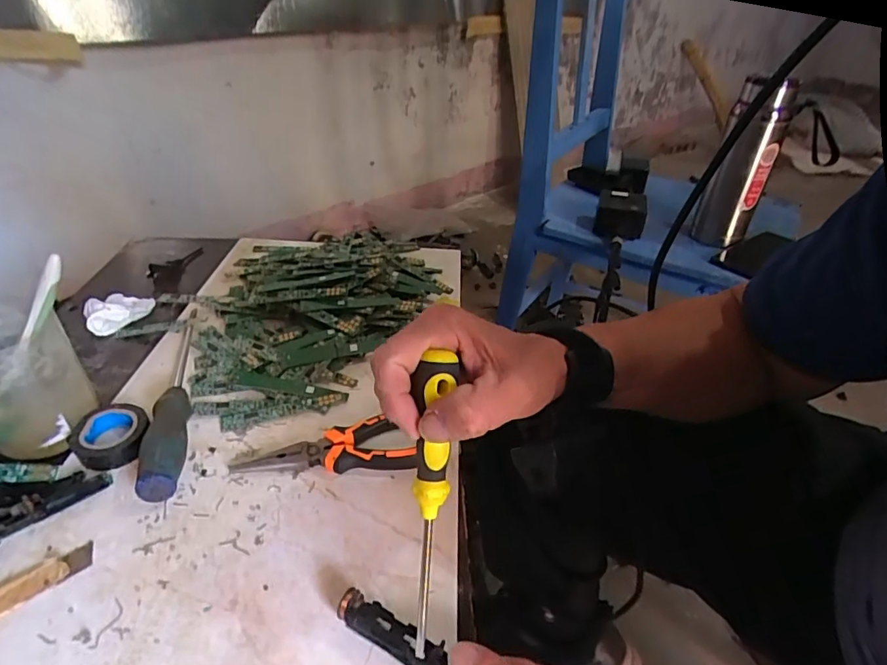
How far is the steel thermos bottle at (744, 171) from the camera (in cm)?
70.7
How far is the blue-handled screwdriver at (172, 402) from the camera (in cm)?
43.8
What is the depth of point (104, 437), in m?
0.38
